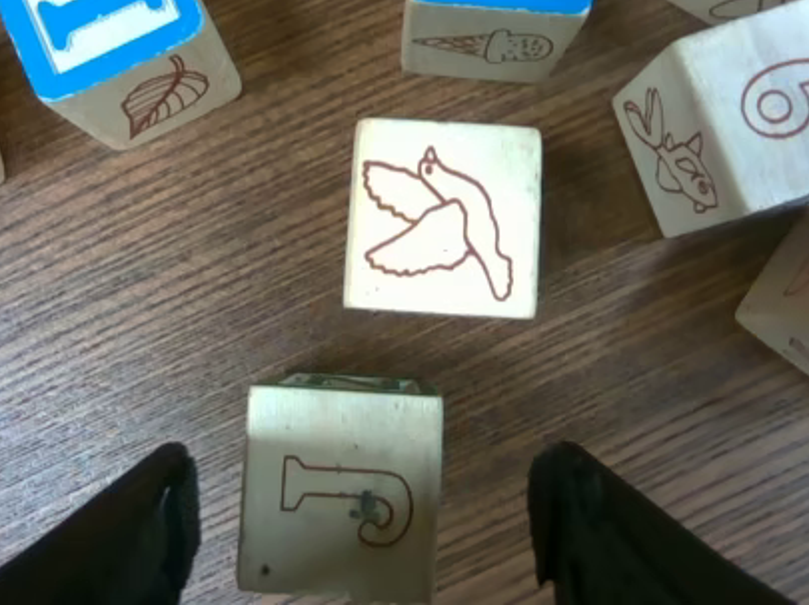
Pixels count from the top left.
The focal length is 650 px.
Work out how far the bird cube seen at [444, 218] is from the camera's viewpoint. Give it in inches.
3.9 in, roughly.
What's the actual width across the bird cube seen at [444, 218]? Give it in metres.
My estimate is 0.029 m.
